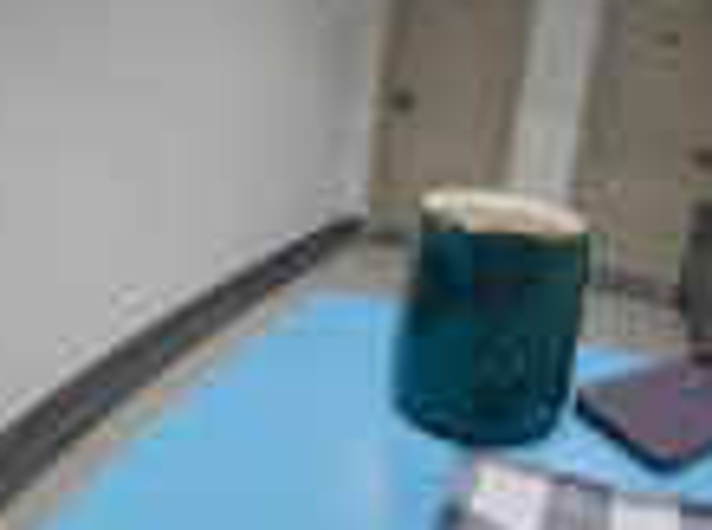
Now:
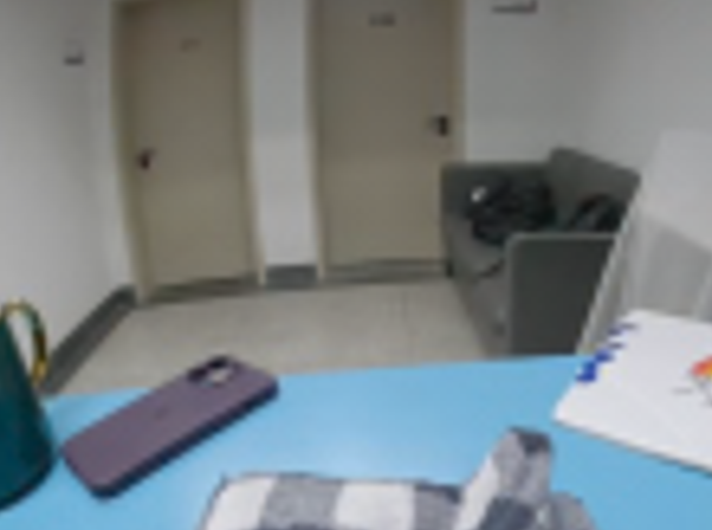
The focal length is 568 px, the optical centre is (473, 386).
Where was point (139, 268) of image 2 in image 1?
[372, 204]
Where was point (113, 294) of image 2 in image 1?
[340, 220]
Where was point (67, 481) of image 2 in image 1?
[593, 438]
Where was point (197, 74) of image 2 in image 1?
[476, 35]
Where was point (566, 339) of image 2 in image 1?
out of view
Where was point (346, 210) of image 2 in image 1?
[594, 211]
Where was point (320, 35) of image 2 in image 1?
[606, 34]
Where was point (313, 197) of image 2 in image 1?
[567, 189]
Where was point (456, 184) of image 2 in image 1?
out of view
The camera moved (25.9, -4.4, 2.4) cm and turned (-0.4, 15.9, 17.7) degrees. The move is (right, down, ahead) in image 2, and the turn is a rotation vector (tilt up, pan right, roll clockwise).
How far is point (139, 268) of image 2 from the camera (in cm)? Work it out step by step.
Same point in image 1: (372, 204)
Lens distortion: too large to triangulate
Estimated depth ~ 333.0 cm
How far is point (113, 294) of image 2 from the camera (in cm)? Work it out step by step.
Same point in image 1: (340, 220)
Lens distortion: too large to triangulate
Estimated depth ~ 328.9 cm
